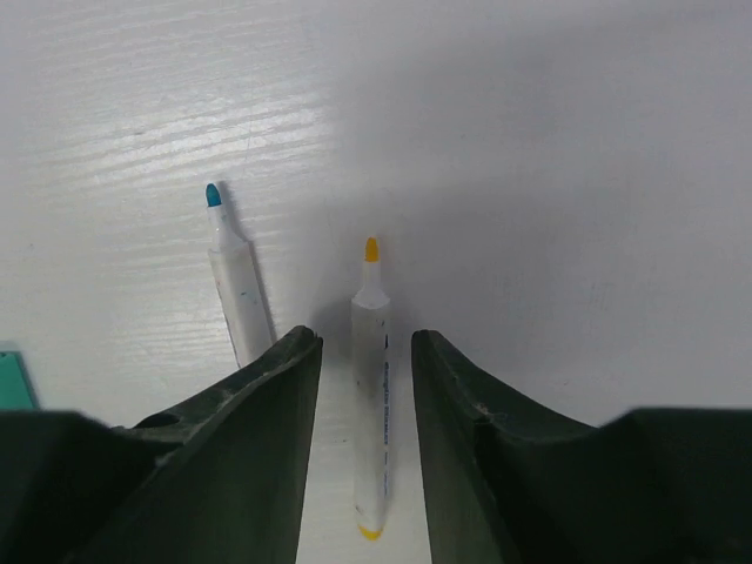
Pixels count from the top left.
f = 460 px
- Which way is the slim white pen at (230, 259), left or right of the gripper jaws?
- Left.
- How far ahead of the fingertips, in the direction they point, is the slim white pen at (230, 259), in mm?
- ~17 mm.
